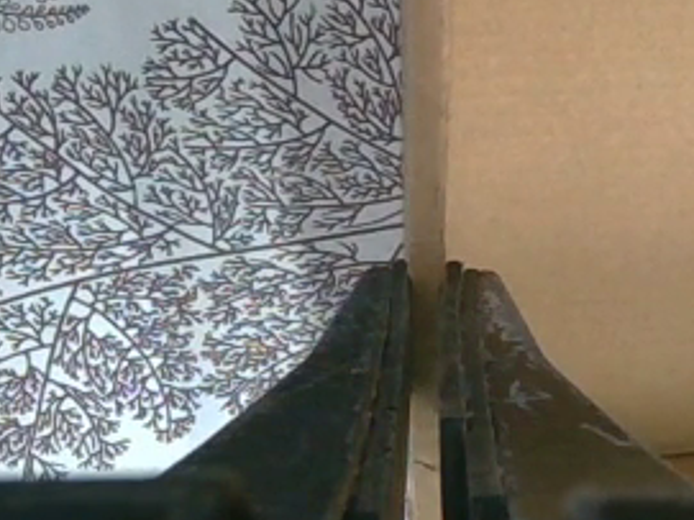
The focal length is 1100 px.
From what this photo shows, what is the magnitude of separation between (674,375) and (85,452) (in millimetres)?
117

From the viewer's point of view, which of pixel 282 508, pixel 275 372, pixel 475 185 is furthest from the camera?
pixel 275 372

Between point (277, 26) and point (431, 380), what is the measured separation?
85 millimetres

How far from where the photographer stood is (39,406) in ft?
0.713

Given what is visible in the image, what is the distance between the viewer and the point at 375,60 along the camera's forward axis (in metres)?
0.186

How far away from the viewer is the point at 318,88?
0.188 metres

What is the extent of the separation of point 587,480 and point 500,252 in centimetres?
12.6

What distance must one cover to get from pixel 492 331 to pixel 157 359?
113mm

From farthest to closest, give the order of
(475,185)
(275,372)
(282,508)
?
1. (275,372)
2. (475,185)
3. (282,508)

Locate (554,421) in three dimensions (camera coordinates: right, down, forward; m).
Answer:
(0.017, 0.013, 0.090)

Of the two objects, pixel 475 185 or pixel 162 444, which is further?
pixel 162 444

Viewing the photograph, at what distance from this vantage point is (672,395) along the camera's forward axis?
0.730 ft

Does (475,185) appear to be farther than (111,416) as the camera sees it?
No

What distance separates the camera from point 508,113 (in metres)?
0.188

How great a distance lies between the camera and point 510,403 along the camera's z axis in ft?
0.310

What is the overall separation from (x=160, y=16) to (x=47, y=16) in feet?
0.058

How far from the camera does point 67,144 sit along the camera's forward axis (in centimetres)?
19.1

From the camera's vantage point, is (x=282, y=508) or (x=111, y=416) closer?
(x=282, y=508)

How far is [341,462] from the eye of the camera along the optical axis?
82mm

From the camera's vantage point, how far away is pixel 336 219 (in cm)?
20.1

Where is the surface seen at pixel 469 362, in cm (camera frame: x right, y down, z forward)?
(1.2, 1.0, 10.5)

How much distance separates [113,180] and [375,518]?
0.445 feet

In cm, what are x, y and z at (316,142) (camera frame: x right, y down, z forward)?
(-0.5, -2.1, 19.3)
